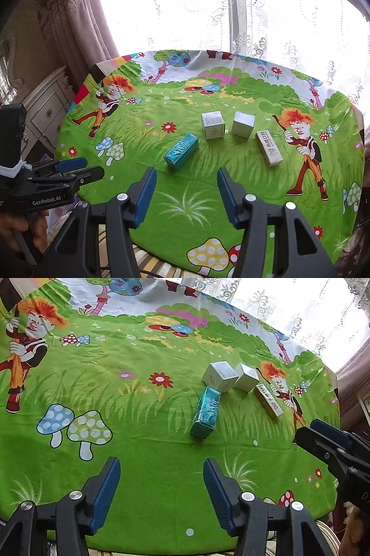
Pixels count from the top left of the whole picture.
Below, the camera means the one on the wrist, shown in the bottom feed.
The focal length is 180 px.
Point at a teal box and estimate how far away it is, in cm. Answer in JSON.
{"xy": [205, 412], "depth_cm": 23.3}
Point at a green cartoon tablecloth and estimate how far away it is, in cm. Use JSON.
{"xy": [134, 444], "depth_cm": 21.9}
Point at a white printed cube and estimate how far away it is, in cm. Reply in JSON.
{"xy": [219, 375], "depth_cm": 27.4}
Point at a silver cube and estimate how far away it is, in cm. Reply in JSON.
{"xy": [246, 377], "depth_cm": 30.2}
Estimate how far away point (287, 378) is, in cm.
43.1
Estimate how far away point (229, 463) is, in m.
0.24
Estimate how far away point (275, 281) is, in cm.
40.7
